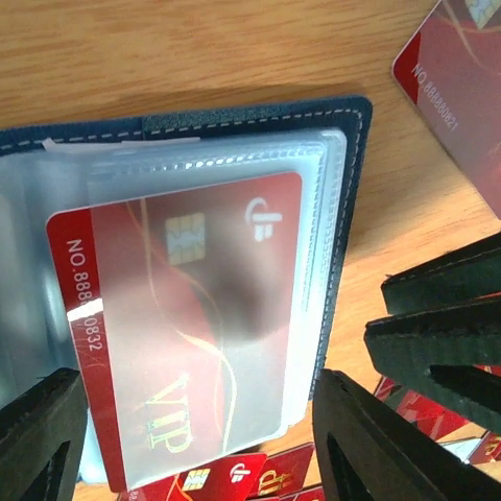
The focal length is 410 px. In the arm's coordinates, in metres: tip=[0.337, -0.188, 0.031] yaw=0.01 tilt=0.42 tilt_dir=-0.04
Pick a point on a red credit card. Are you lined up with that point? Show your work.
Red credit card: pixel (285, 470)
Spot straight below the gripper: (190, 374)
Offset right in the image ≈ 0.048 m
Offset up in the image ≈ -0.085 m
Image right, in the arm's axes = (cos(yaw), sin(yaw)) = (cos(0.01), sin(0.01)) = (1.000, 0.010)
Image up, in the arm's axes = (-sin(yaw), cos(yaw)) = (-0.010, 1.000)
Move = offset right × image right + offset up × image up = 0.048 × (1.000, 0.010) + (-0.085) × (-0.010, 1.000) = (0.049, -0.085) m
New position = tip + move = (0.337, -0.188) + (0.049, -0.085) = (0.386, -0.273) m
Length of the move = √(0.049² + (-0.085)²) = 0.098 m
Lined up (within 0.02 m)? 0.098 ≥ 0.02, so no
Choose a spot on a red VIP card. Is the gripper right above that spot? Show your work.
Red VIP card: pixel (187, 307)
Spot straight below the gripper: (190, 374)
Offset right in the image ≈ -0.001 m
Offset up in the image ≈ 0.020 m
Image right, in the arm's axes = (cos(yaw), sin(yaw)) = (cos(0.01), sin(0.01)) = (1.000, 0.010)
Image up, in the arm's axes = (-sin(yaw), cos(yaw)) = (-0.010, 1.000)
Move = offset right × image right + offset up × image up = -0.001 × (1.000, 0.010) + 0.020 × (-0.010, 1.000) = (-0.001, 0.020) m
New position = tip + move = (0.337, -0.188) + (-0.001, 0.020) = (0.336, -0.168) m
Length of the move = √((-0.001)² + 0.020²) = 0.02002 m
Lined up (within 0.02 m)? 0.02002 ≥ 0.02, so no
